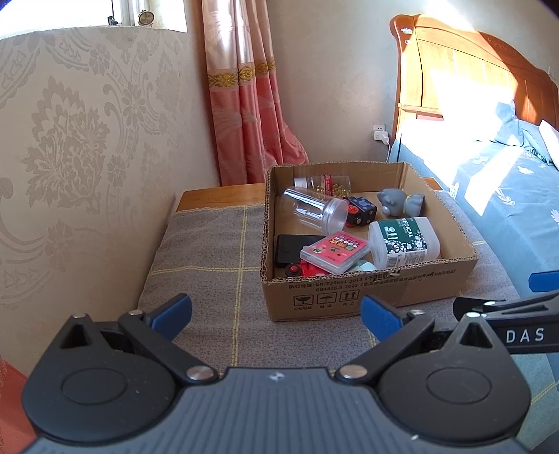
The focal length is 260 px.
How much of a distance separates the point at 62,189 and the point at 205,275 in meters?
0.216

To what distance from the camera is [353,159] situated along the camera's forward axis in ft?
5.075

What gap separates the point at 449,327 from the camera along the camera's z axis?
0.253ft

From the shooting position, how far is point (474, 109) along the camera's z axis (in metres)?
1.019

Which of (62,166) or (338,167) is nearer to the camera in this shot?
(62,166)

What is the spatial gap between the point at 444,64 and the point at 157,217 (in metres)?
1.564

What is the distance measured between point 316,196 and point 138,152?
0.287 metres

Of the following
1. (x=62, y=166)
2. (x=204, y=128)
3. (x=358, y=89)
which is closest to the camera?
(x=62, y=166)

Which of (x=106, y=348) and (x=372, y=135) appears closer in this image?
(x=106, y=348)

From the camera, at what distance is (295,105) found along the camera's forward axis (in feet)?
4.305

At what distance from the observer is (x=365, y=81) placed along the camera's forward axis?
4.023 ft

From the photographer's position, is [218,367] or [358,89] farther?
[358,89]

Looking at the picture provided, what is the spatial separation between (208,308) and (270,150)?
941 mm

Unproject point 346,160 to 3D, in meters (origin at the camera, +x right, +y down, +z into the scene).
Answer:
(0.438, -0.466, 1.546)

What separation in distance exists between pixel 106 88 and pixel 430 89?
57.14 inches

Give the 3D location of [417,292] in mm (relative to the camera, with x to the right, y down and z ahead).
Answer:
(163, 67, 264)

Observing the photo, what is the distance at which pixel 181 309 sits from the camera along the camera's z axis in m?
0.122

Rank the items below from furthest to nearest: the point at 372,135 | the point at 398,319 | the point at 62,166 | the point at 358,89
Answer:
1. the point at 372,135
2. the point at 358,89
3. the point at 62,166
4. the point at 398,319

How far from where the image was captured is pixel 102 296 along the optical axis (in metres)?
0.252

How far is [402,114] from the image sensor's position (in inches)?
45.92

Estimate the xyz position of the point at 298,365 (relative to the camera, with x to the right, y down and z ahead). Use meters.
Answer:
(0.024, 0.139, 0.252)

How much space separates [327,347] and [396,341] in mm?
212

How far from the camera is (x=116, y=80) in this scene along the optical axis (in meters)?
0.269
